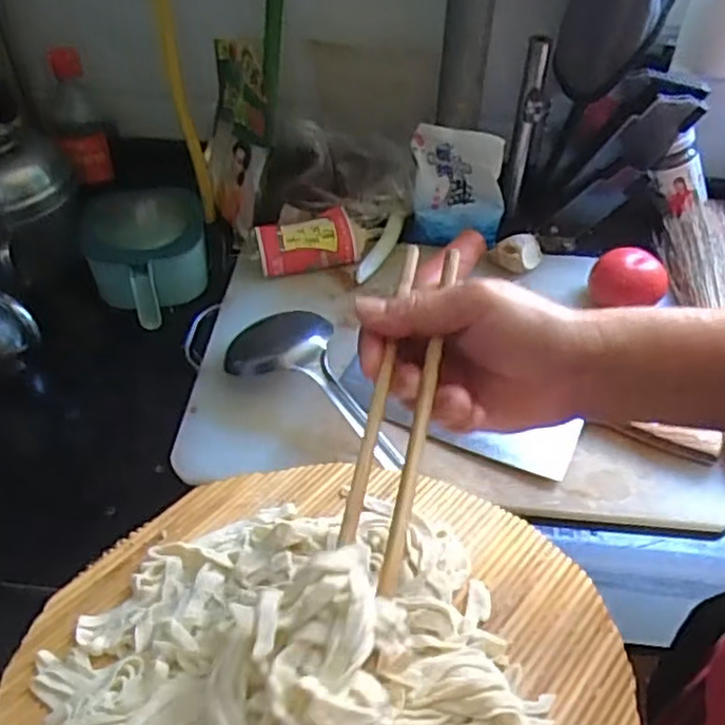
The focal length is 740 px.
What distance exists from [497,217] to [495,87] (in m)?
0.173

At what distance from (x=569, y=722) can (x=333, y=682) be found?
0.127 meters

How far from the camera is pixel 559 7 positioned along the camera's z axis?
817 mm

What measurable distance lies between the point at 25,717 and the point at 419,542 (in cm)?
20.5

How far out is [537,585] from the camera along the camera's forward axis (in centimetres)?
38.8

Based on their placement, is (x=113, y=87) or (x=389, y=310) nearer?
(x=389, y=310)

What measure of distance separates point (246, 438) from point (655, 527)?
0.363 meters

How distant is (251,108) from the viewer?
31.43 inches

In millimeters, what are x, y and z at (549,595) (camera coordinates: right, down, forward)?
(97, 121, 382)

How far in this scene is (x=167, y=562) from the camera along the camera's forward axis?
15.63 inches

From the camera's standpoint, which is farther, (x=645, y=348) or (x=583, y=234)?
(x=583, y=234)

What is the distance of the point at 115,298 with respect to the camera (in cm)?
80.4

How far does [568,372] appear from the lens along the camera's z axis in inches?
13.43

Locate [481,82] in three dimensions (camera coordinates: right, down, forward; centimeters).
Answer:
(13.9, -32.9, 86.7)

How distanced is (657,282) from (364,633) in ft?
1.964

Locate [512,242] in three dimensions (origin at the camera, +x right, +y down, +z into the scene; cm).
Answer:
(16.5, -13.1, 81.0)

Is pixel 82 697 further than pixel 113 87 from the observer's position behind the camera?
No

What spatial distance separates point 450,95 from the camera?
2.868ft

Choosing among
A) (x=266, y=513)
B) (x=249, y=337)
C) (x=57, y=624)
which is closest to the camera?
(x=57, y=624)

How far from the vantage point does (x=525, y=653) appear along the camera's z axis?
0.355m

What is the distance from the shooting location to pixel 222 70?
90.6 cm

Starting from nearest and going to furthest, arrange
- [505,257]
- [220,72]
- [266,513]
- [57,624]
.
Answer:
[57,624] < [266,513] < [505,257] < [220,72]

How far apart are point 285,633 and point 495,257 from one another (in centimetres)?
59.6
